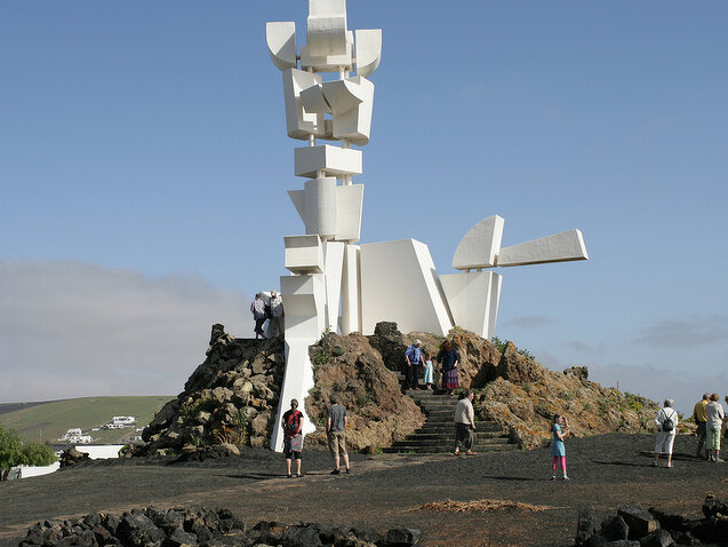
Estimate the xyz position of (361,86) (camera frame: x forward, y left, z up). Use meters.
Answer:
(26.77, 0.06, 5.05)

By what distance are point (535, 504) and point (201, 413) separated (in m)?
12.7

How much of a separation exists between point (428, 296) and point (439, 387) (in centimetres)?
276

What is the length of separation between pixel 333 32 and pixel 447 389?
9.97 metres

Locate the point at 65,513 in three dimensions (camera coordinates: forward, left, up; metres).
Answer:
(14.56, 4.46, -3.58)

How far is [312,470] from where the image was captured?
19.5m

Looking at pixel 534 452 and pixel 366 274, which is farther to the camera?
pixel 366 274

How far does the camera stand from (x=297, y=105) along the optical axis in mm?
26833

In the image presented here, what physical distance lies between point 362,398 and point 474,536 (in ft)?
42.2

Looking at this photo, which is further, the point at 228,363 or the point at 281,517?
the point at 228,363

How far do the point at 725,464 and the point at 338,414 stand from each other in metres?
7.22

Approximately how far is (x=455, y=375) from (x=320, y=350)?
3.65 meters

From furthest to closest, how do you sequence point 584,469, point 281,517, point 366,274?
1. point 366,274
2. point 584,469
3. point 281,517

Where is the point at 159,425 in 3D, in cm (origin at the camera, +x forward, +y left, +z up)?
(2724, 570, -422)

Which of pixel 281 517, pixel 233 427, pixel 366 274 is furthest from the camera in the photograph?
pixel 366 274

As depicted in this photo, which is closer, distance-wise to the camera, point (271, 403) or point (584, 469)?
point (584, 469)

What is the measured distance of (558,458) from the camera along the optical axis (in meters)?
16.9

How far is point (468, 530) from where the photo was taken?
1151 cm

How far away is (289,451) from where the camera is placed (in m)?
18.4

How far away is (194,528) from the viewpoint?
11517 millimetres

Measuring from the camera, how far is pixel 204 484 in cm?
1776

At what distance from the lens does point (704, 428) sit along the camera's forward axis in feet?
63.7

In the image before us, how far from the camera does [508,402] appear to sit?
24254mm
